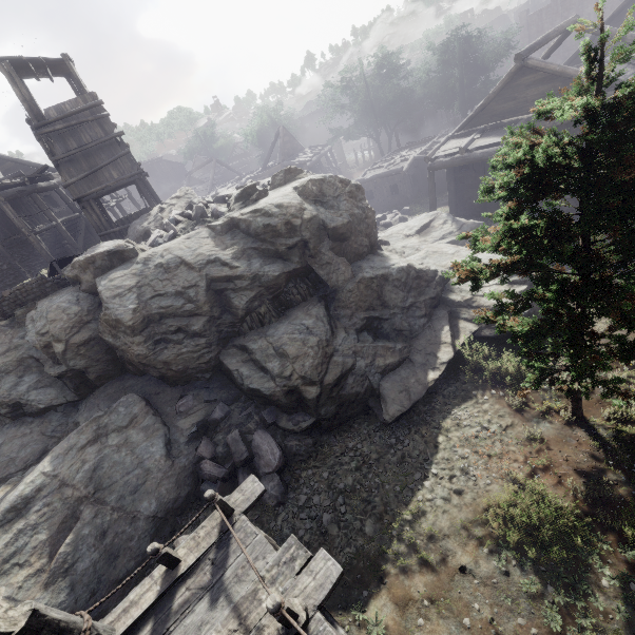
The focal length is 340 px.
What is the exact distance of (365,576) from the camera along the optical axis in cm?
711

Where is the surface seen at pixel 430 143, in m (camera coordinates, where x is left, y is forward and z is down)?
(-10.08, 30.26, -15.46)

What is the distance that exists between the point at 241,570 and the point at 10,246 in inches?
944

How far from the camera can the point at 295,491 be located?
9241 mm

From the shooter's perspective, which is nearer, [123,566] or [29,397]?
[123,566]

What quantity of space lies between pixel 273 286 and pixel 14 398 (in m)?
10.5

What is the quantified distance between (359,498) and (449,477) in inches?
90.3

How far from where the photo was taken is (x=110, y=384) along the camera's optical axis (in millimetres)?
12054

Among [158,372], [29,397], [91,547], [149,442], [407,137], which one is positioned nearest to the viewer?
[91,547]

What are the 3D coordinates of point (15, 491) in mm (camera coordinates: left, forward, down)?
(7648, 8395, 4388)

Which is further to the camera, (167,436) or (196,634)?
(167,436)

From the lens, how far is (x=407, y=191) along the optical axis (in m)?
27.6

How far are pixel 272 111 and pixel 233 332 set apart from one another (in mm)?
45499

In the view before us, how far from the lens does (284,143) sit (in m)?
35.3

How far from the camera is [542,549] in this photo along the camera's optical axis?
21.7 feet

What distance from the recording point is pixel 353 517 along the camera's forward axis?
821 cm

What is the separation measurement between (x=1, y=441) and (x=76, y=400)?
2.87 metres

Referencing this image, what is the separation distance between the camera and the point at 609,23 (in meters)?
22.9

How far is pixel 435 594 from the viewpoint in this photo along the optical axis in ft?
21.5

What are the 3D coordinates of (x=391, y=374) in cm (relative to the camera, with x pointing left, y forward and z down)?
(-239, 1094, 185)

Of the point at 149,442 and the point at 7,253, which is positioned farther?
the point at 7,253

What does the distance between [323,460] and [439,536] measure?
3.54 metres

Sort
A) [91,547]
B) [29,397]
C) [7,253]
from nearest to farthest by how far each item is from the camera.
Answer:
1. [91,547]
2. [29,397]
3. [7,253]
